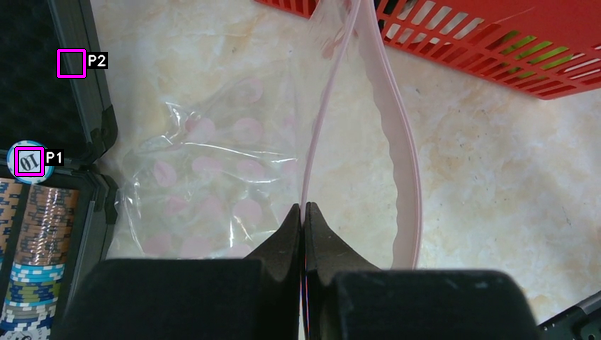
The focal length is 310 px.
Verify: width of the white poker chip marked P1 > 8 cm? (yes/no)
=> No
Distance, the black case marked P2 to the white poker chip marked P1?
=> 11.3 cm
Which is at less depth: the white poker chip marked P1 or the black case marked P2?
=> The black case
